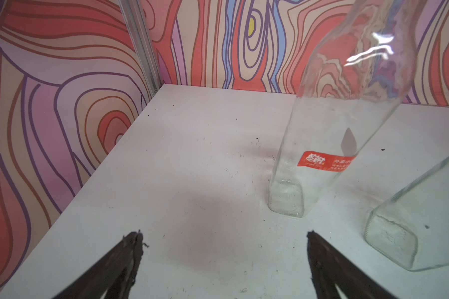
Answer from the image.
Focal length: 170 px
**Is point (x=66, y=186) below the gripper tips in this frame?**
No.

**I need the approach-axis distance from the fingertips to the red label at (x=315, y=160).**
6.1 cm from the fingertips.

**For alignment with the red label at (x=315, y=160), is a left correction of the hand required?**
no

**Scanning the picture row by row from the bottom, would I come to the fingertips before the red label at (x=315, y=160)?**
Yes.

